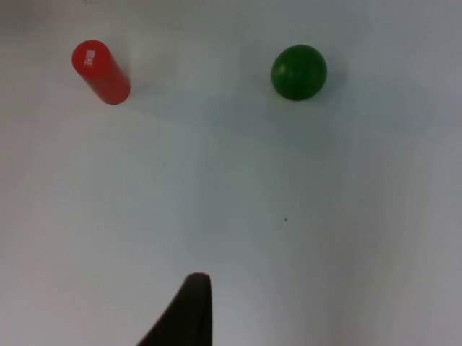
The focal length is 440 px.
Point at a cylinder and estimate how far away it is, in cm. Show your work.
Location: (101, 71)
Opposite edges: (87, 82), (116, 62)
Apparent size = sqrt((116 - 87)**2 + (82 - 62)**2) = 35 px
Physical size ~ 2.7 cm
Distance from the camera = focal length * physical size / apparent size = 440 * 2.7 / 35 = 33.9 cm
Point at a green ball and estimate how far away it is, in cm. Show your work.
Location: (298, 71)
Opposite edges: (271, 72), (326, 72)
Apparent size = 326 - 271 = 55 px
Physical size ~ 4.4 cm
Distance from the camera = focal length * physical size / apparent size = 440 * 4.4 / 55 = 35.2 cm
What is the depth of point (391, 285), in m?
0.347
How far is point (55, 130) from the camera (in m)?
0.383
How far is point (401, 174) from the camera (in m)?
0.363
